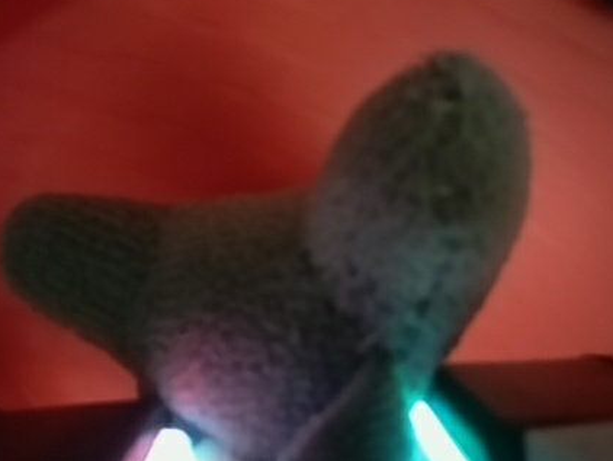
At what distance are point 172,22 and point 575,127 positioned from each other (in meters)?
0.08

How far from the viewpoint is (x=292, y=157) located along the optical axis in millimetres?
89

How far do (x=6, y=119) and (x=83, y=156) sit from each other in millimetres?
14

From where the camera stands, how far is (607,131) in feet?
0.30

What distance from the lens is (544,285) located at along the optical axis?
0.10 meters

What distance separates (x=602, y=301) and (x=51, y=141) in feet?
0.38

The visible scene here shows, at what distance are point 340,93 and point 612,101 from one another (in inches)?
2.09

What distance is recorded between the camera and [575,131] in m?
0.09

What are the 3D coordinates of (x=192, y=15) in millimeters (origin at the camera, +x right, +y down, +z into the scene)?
(-19, -36, 79)

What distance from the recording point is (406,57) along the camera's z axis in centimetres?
8.6

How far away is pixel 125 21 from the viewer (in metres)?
0.08

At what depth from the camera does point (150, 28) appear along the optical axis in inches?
3.08

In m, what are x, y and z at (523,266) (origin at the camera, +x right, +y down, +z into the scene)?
(0.045, 0.008, 0.100)

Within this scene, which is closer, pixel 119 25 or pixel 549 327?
pixel 119 25

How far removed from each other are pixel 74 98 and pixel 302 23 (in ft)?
0.14

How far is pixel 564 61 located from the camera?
0.289 feet

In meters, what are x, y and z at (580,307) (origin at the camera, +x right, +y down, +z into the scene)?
(0.060, 0.017, 0.104)

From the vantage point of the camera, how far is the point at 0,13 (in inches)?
2.69

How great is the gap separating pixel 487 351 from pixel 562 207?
0.04 meters
